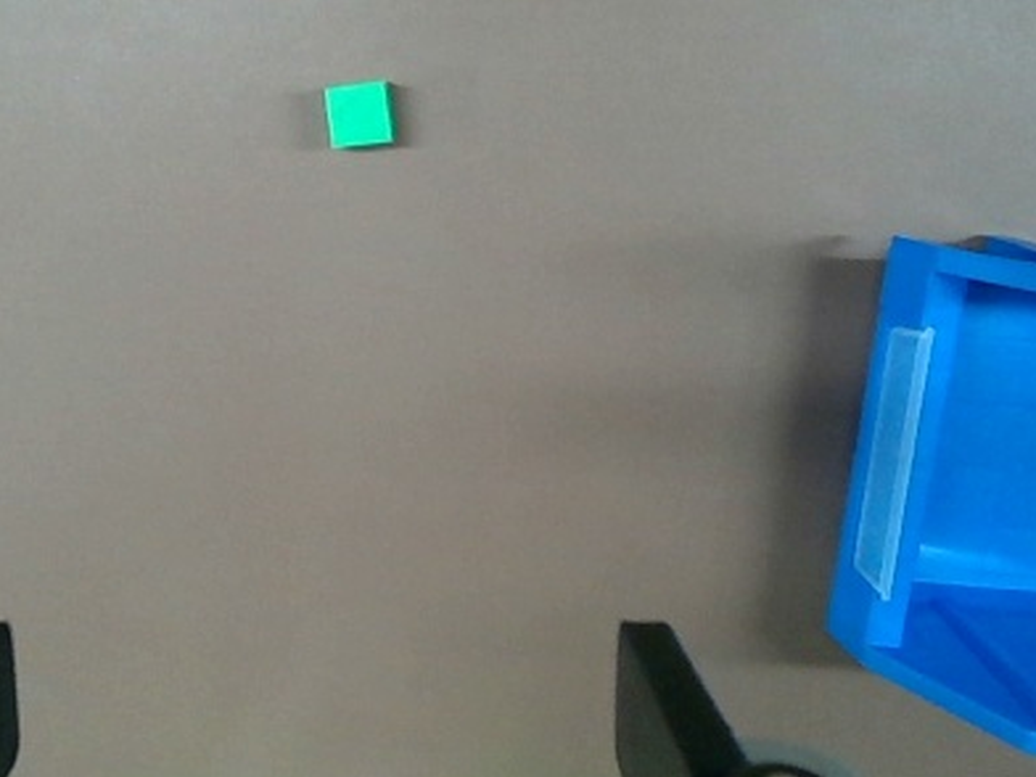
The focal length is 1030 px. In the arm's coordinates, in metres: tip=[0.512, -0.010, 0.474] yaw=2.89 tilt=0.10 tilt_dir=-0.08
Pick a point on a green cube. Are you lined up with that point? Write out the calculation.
Green cube: pixel (363, 117)
Spot straight below the gripper: (444, 323)
Error right in the picture ≈ -0.042 m
Error up in the picture ≈ 0.123 m
Picture right, in the arm's axes = (cos(yaw), sin(yaw)) = (cos(2.89), sin(2.89)) = (-0.969, 0.249)
Picture up, in the arm's axes = (-sin(yaw), cos(yaw)) = (-0.249, -0.969)
Move = error right × picture right + error up × picture up = -0.042 × (-0.969, 0.249) + 0.123 × (-0.249, -0.969) = (0.010, -0.130) m
Goal = tip + move = (0.512, -0.010) + (0.010, -0.130) = (0.522, -0.140) m
Length of the move = √(0.010² + (-0.130)²) = 0.130 m
Lined up (within 0.02 m)? 0.130 ≥ 0.02, so no
